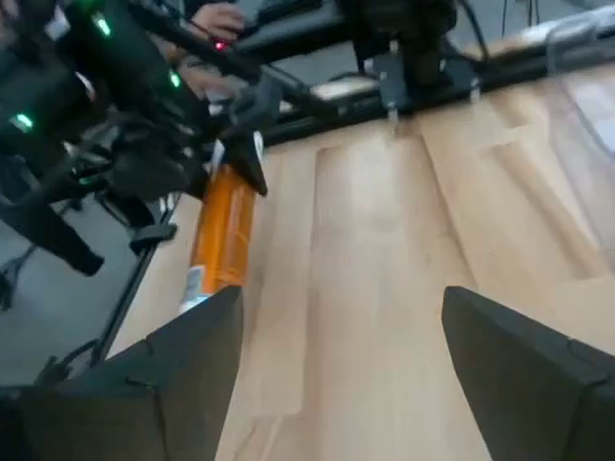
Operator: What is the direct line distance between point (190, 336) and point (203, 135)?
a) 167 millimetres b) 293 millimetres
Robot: b)
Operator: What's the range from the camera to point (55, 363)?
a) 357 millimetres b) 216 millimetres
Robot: a)
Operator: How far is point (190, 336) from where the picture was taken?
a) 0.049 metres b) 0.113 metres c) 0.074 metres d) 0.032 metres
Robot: c)
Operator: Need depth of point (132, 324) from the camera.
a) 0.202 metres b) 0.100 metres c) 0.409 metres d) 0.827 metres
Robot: c)
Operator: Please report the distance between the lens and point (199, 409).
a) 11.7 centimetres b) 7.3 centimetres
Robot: b)
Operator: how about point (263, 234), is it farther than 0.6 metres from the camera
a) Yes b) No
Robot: b)
